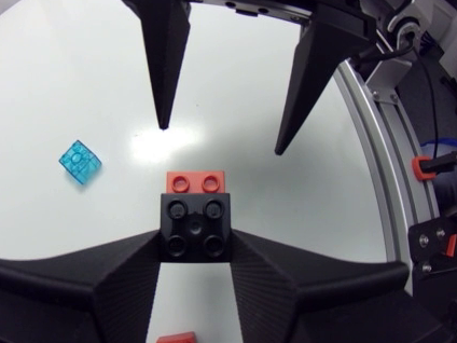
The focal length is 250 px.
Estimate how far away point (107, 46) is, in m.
0.32
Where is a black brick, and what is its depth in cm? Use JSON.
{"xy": [196, 223], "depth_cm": 11.1}
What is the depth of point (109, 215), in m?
0.22
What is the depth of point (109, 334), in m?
0.04
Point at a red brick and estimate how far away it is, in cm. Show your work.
Location: (195, 182)
Edges: (166, 181), (224, 181)
Size in pixels = 224 − 166 = 58 px
Physical size ≈ 3.2 cm
Distance from the camera = focal length × physical size / size in pixels = 250 × 3.2 / 58 = 13.8 cm
